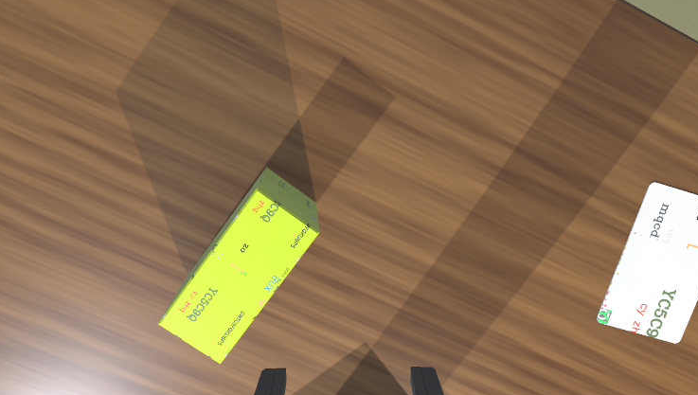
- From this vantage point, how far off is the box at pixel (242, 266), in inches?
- The camera is 10.2 in from the box at pixel (242, 266).
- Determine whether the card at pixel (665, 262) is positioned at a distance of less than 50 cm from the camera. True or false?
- true
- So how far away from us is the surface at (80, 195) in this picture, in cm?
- About 31.6 cm.
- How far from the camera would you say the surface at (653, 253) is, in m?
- Close to 0.345 m.
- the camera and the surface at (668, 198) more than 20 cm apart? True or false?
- true
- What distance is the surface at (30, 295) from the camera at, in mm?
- Maybe 323 mm.
